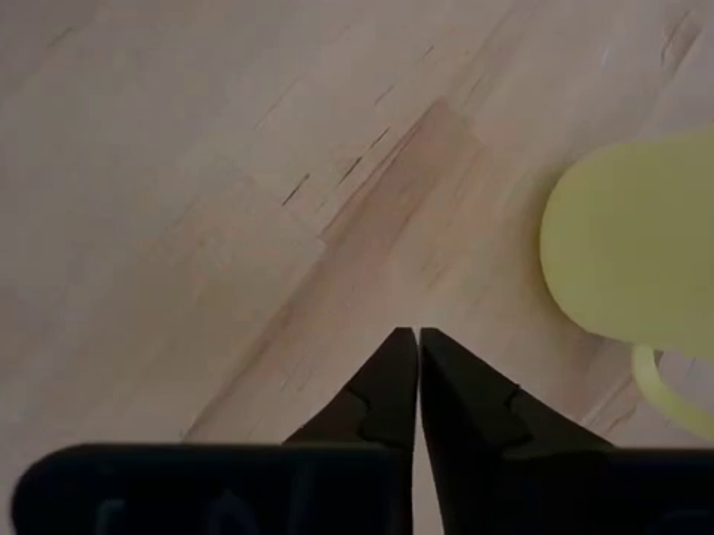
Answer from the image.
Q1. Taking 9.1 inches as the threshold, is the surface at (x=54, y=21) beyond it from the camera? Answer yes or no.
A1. No.

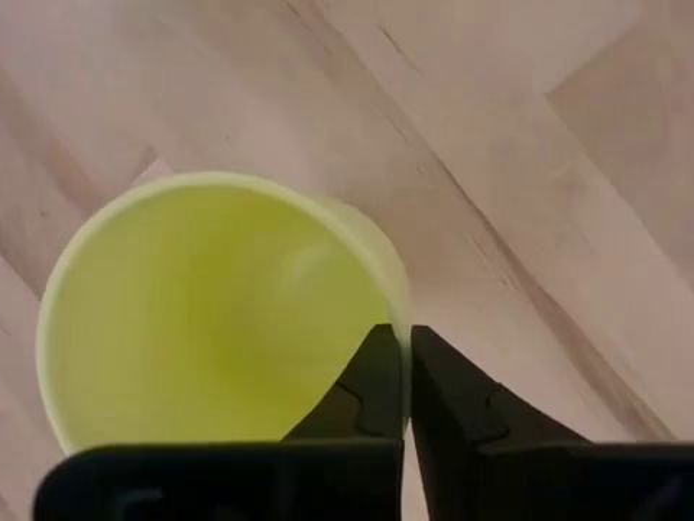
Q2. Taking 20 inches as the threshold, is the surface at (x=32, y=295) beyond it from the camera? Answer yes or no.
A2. No.

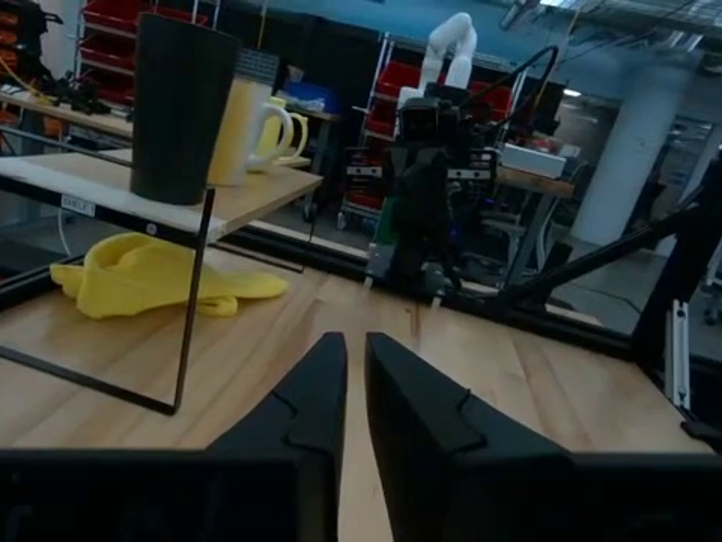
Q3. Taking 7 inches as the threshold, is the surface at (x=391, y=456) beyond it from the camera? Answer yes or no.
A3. No.

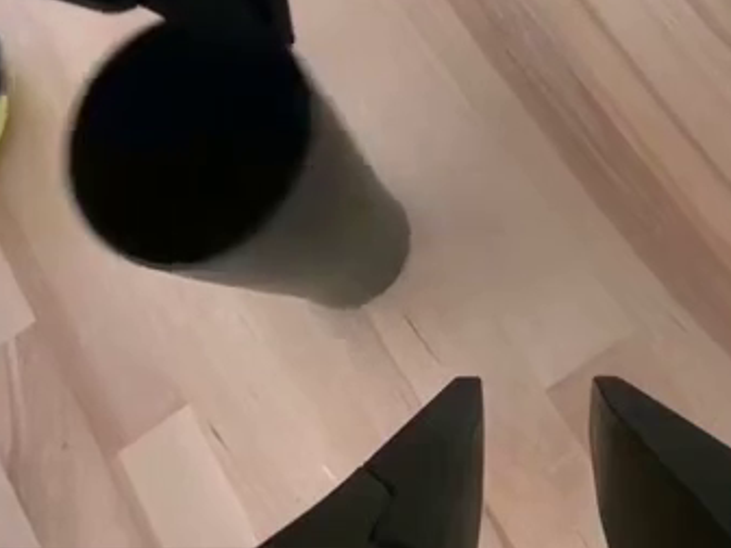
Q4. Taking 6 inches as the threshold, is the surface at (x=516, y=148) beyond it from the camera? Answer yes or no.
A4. Yes.

